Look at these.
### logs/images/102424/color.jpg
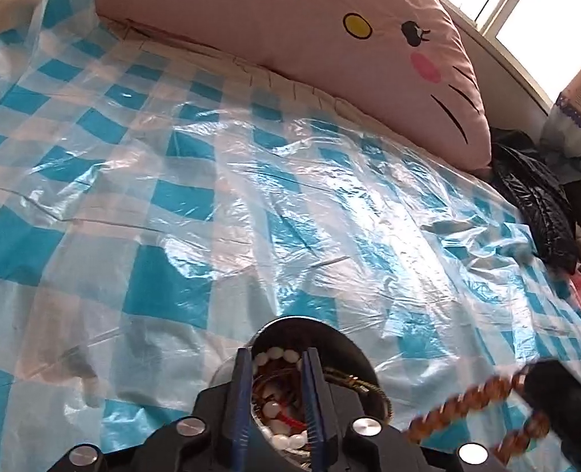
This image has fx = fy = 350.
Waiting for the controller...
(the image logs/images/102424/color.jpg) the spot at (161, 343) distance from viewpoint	19.1 centimeters
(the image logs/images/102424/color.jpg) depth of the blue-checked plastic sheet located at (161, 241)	24.0 centimeters
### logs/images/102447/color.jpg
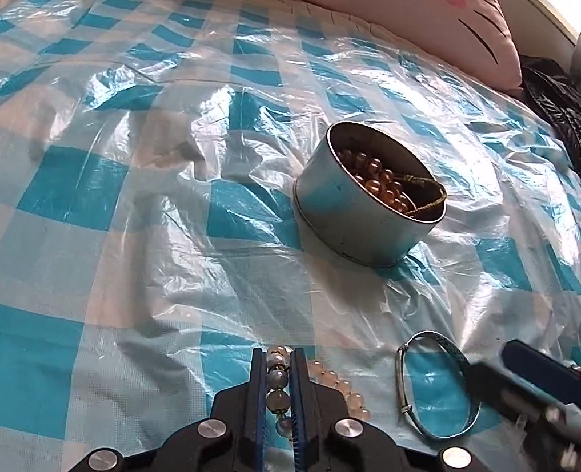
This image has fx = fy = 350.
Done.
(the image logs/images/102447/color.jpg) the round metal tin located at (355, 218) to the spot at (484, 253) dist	14.9 centimeters
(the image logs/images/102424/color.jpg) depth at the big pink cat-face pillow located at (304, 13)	64.4 centimeters
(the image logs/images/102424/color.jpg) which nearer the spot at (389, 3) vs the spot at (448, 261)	the spot at (448, 261)
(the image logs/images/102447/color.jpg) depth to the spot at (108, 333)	12.8 centimeters
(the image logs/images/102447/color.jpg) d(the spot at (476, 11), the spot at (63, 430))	108.1 centimeters
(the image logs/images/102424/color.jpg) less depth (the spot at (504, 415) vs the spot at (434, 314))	the spot at (504, 415)
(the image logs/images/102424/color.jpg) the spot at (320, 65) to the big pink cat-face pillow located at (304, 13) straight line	12.6 centimeters
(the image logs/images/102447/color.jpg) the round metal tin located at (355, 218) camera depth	20.8 centimeters
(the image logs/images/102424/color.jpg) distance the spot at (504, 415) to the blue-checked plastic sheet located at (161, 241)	33.9 centimeters
